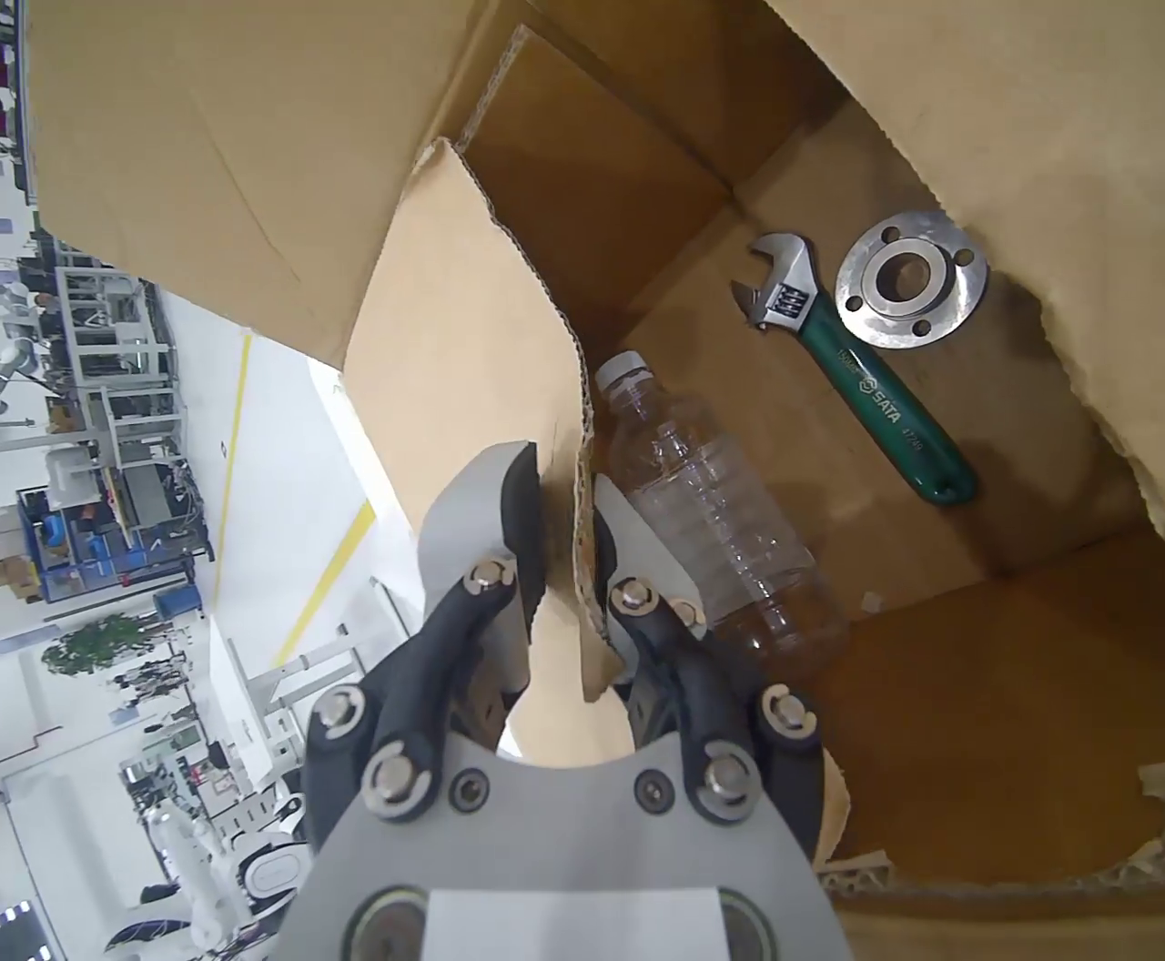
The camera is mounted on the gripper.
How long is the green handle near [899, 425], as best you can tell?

10.7 cm

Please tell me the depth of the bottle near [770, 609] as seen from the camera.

20.9 cm

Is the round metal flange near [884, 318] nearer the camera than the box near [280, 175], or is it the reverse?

the box

